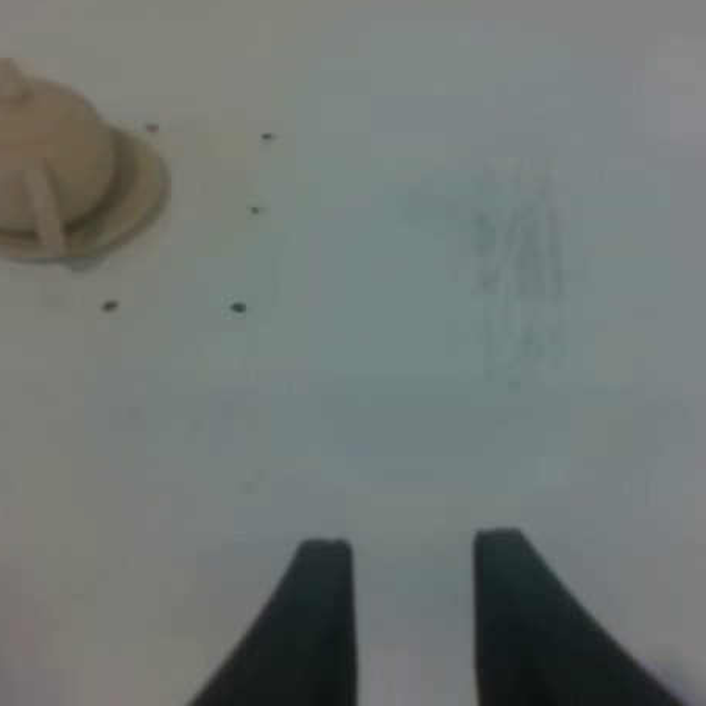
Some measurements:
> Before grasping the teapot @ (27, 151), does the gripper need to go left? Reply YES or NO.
YES
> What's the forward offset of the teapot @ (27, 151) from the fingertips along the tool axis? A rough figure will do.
approximately 36 cm
